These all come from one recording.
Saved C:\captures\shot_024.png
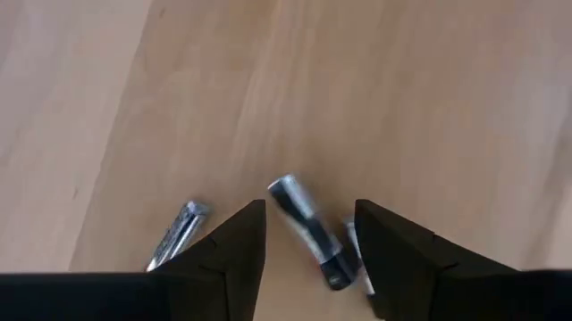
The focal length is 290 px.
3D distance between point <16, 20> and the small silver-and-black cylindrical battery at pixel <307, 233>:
5.4 inches
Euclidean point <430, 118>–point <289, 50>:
2.6 inches
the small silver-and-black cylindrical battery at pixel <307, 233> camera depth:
4.3 inches
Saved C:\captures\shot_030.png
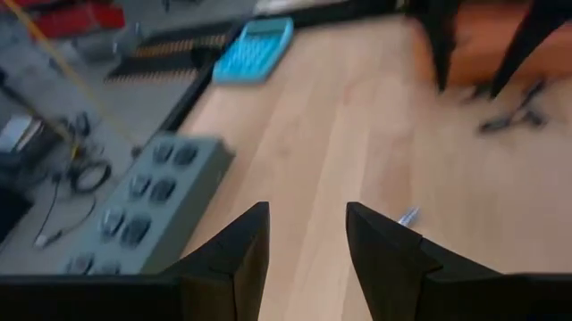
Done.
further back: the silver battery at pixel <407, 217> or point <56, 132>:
Point <56, 132>
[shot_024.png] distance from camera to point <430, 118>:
4.8 inches
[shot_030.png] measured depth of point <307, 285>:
9.8 inches
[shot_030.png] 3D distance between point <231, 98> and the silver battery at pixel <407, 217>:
13.1 inches
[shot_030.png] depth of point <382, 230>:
3.2 inches
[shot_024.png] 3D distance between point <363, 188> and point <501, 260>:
2.7 inches
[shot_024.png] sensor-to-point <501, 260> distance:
4.9 inches
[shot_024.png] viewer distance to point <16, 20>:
4.3 inches
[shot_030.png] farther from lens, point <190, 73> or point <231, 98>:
Point <190, 73>
